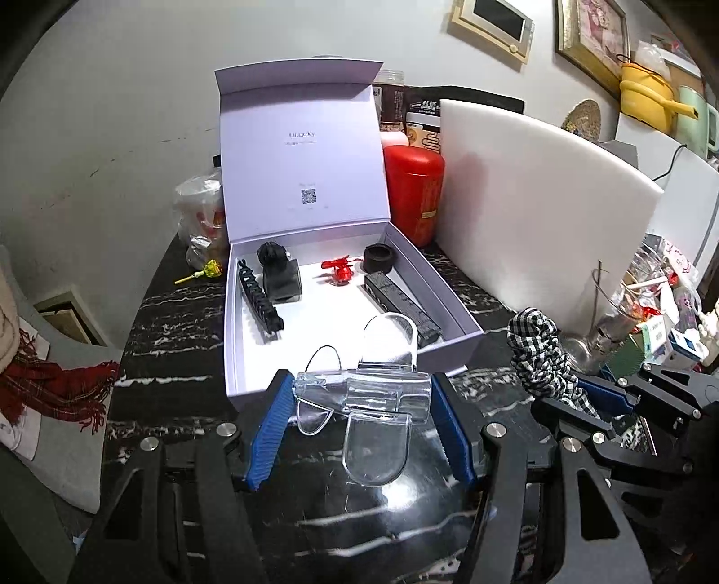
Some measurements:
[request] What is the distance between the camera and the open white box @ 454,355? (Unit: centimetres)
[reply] 24.0 centimetres.
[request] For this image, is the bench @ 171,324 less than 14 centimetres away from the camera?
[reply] No.
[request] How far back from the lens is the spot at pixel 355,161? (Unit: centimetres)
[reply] 34.4 centimetres.
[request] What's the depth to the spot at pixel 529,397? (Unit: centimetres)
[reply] 24.2 centimetres.
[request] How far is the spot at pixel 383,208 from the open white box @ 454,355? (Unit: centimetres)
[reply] 23.2 centimetres.
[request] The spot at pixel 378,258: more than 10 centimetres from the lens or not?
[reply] Yes.
